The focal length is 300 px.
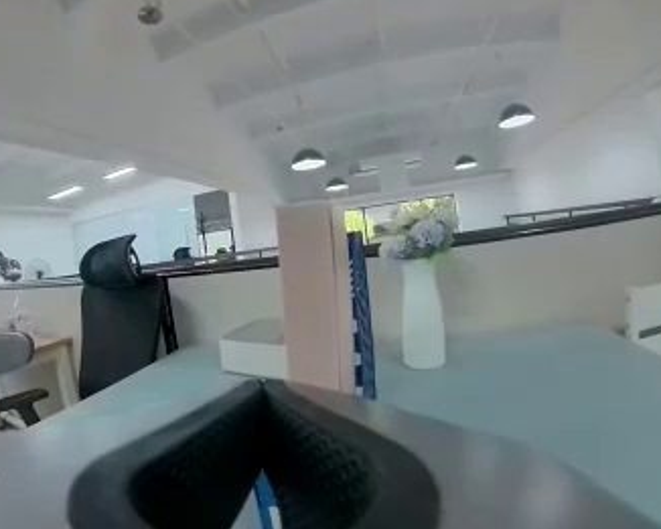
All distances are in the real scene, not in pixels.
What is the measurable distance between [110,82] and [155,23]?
1355 mm

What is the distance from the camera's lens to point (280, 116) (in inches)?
196.06

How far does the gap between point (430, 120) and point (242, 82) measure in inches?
136.63

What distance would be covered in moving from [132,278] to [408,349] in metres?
0.78

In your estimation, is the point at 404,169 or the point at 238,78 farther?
the point at 404,169

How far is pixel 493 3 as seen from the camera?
2.81m

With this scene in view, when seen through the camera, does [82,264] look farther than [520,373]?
Yes

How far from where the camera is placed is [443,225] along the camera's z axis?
60.4 centimetres

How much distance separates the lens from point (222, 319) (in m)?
0.93

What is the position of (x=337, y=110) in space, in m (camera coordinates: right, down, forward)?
(0.194, -2.691, 5.019)

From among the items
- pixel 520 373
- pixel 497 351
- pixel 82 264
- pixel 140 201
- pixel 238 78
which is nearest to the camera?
pixel 520 373

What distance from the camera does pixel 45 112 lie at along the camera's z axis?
5.911ft

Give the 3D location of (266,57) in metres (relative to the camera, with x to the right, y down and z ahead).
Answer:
(-0.777, -2.802, 3.537)

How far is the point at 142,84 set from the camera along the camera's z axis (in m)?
2.85

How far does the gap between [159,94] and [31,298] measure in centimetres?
324.3

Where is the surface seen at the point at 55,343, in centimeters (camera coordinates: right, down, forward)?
(-117.7, 38.6, 100.3)

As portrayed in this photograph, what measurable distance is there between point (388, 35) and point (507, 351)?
416.8 centimetres

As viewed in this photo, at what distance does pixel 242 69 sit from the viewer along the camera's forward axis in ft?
12.09

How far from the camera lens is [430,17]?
3082 millimetres

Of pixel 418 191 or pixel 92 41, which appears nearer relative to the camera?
pixel 92 41

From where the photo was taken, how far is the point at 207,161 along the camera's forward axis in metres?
4.38

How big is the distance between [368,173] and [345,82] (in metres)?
2.33

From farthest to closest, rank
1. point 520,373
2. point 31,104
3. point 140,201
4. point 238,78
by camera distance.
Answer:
1. point 140,201
2. point 238,78
3. point 31,104
4. point 520,373
